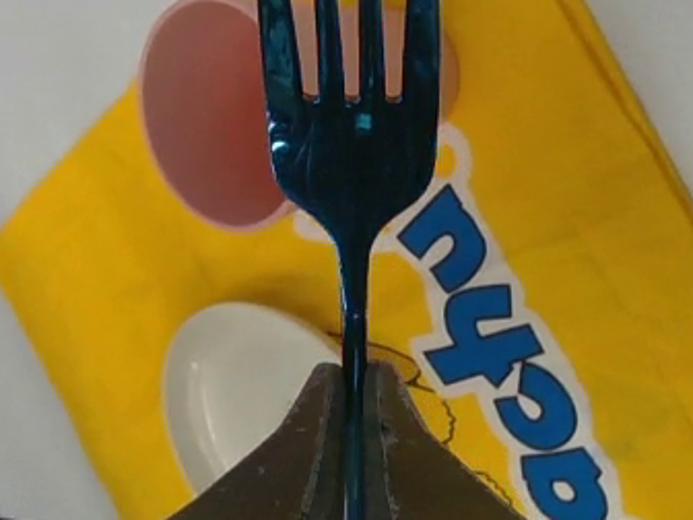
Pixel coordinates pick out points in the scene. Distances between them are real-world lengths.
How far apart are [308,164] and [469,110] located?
25.3 centimetres

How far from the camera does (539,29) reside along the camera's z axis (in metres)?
0.341

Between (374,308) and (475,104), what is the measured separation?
0.131 meters

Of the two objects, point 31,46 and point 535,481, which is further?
point 31,46

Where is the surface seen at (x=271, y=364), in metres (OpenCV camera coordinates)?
(-0.046, 0.065, 0.506)

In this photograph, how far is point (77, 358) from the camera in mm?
654

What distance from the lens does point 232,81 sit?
0.345 metres

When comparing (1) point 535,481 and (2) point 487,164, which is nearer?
(2) point 487,164

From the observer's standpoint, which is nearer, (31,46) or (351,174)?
(351,174)

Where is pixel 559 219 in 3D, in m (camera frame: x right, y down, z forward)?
(0.096, -0.018, 0.362)

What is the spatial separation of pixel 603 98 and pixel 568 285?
3.45 inches

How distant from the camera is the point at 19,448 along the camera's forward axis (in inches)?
30.35

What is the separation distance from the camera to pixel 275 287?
1.602 feet

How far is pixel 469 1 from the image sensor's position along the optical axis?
1.172 ft

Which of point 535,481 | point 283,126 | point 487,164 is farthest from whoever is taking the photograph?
point 535,481

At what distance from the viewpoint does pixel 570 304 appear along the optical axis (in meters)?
0.372

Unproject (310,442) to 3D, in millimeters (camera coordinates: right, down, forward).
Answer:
(-4, 22, 100)

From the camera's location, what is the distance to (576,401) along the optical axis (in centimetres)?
38.6

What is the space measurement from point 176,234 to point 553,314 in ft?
0.858

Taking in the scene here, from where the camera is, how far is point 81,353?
64.9cm

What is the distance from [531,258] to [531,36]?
0.333 feet

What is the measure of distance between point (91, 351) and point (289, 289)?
0.235 meters

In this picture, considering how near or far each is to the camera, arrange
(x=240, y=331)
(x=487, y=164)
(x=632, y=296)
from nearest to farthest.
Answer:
1. (x=632, y=296)
2. (x=487, y=164)
3. (x=240, y=331)
